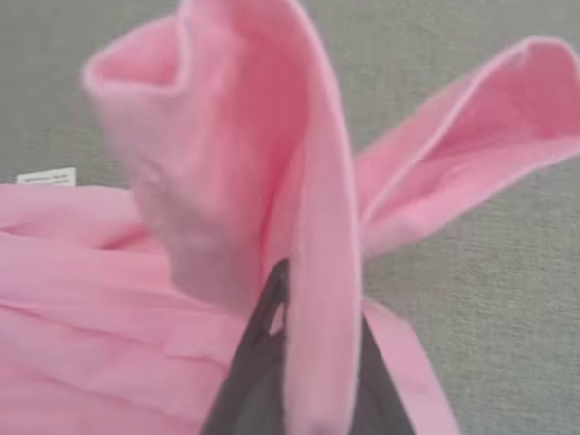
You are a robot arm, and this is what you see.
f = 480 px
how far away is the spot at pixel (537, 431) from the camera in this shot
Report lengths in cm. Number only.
18.7
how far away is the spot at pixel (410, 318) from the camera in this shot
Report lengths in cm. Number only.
20.7
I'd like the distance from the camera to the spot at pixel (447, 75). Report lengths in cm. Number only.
26.8
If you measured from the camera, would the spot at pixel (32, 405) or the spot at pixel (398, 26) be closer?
spot at pixel (32, 405)
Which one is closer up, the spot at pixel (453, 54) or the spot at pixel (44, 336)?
spot at pixel (44, 336)
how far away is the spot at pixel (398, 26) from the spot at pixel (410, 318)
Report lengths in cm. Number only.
17.7
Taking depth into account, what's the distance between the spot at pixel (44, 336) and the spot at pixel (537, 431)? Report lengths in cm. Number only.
19.5
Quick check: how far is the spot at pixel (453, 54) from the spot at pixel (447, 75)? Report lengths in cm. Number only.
1.8
